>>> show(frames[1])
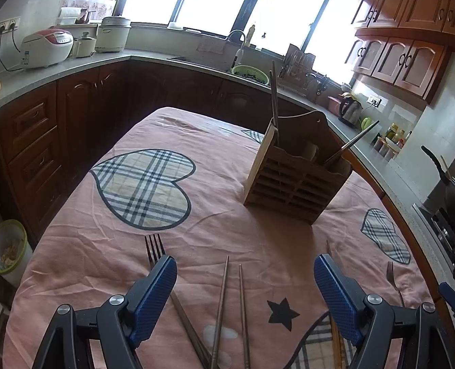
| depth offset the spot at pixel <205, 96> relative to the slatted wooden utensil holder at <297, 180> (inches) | 42.8 |
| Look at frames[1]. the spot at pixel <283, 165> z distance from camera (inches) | 13.3 |
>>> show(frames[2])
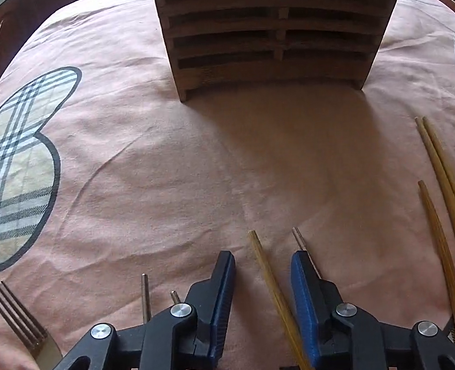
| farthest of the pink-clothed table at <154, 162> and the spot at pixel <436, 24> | spot at pixel <436, 24> |
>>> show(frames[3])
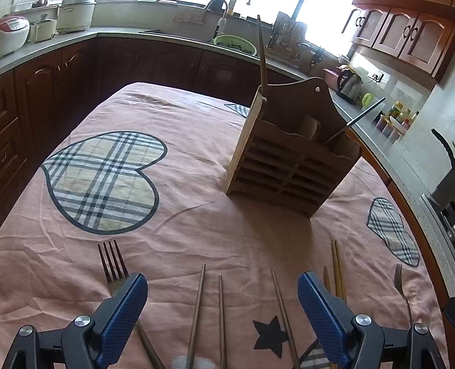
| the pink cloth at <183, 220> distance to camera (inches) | 10.8 |
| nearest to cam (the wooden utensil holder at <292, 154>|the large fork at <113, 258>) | large fork |
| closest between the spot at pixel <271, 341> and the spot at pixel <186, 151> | spot at pixel <271, 341> |
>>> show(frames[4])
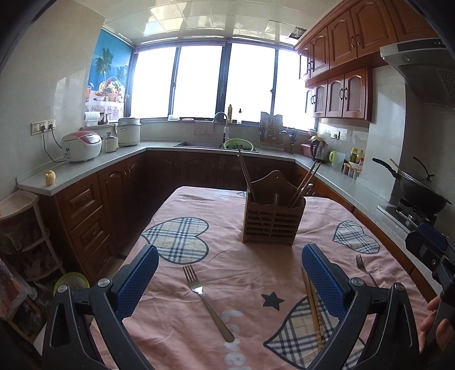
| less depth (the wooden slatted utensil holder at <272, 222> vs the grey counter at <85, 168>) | wooden slatted utensil holder |
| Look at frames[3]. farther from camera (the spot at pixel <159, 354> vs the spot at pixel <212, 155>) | spot at pixel <212, 155> |
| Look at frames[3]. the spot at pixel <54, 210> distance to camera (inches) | 8.6 |
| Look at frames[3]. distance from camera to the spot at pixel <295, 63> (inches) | 66.0 |
